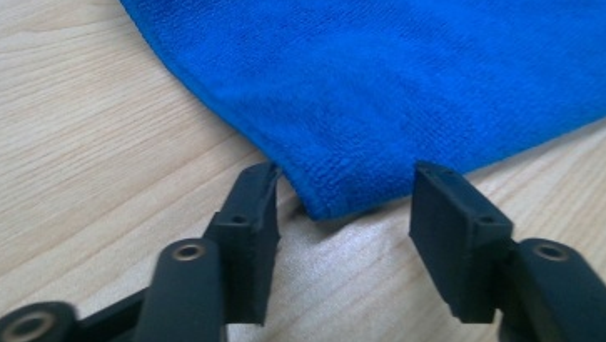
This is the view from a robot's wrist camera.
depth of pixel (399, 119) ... 108 mm.
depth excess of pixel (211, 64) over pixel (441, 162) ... 33 mm.
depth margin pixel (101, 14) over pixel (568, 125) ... 36 mm.
